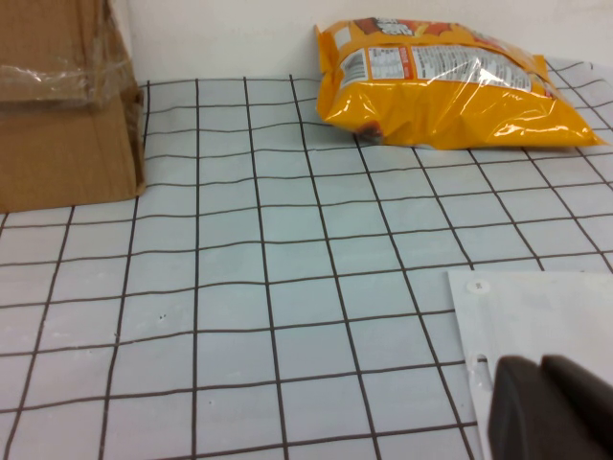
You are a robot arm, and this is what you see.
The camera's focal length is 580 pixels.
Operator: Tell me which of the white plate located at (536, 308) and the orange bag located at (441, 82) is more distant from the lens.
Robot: The orange bag, by depth.
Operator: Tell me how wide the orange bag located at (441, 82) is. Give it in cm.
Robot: I'd say 12.6 cm.
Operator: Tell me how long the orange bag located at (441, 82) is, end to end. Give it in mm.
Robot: Best guess, 218 mm.
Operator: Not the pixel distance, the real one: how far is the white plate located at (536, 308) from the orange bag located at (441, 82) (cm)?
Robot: About 21.4 cm apart.
